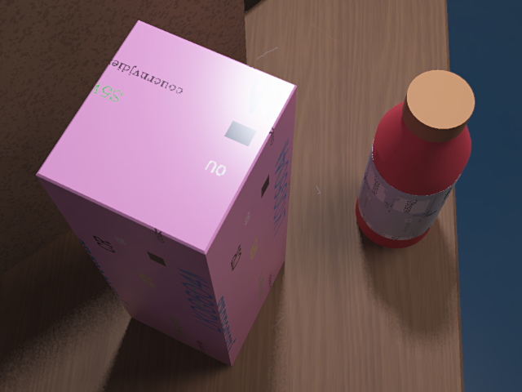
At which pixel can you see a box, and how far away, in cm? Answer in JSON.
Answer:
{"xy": [180, 186], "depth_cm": 25.4}

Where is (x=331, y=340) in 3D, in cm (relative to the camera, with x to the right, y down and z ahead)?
(4.0, 8.2, 43.1)

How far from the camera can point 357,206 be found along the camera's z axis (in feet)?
1.478

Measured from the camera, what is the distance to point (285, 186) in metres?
0.338

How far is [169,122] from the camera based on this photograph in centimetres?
26.3

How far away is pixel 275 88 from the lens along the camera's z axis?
26.8cm

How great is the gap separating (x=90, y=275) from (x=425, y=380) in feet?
0.660

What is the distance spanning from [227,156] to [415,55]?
0.931 ft

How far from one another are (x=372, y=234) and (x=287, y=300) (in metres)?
0.063

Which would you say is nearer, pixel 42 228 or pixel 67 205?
pixel 67 205

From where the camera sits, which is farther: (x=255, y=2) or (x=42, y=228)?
(x=255, y=2)

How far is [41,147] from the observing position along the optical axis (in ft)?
1.215

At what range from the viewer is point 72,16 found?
1.020 feet

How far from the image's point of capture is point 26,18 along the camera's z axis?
0.968 ft

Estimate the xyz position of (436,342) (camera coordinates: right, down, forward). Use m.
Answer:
(0.100, 0.083, 0.430)

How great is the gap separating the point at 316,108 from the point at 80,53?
0.639 ft

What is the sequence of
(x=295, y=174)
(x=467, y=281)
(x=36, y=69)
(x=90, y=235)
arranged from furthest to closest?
(x=467, y=281), (x=295, y=174), (x=36, y=69), (x=90, y=235)

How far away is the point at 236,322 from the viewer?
370 mm
